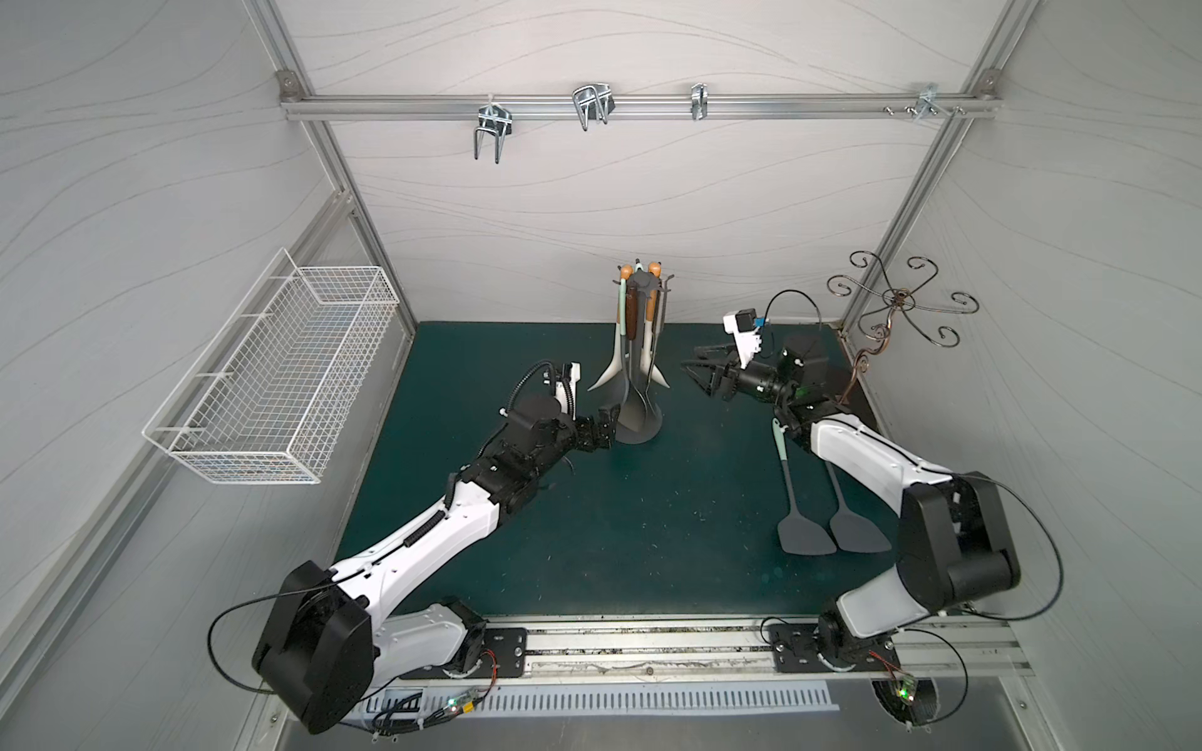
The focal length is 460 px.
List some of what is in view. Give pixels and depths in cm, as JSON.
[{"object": "grey spatula mint handle", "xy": [798, 536], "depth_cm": 85.2}, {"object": "steel turner wood handle", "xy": [636, 283], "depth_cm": 73.7}, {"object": "copper mug tree stand", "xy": [884, 313], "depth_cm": 86.2}]
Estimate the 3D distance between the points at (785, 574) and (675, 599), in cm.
20.9
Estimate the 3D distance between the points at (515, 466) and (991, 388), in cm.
82.6
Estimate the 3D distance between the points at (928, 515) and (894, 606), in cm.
17.0
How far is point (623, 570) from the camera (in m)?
0.833
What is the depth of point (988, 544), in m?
0.462
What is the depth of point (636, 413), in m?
0.924
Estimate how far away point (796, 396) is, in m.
0.690
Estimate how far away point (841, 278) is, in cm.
85.2
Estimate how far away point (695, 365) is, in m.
0.767
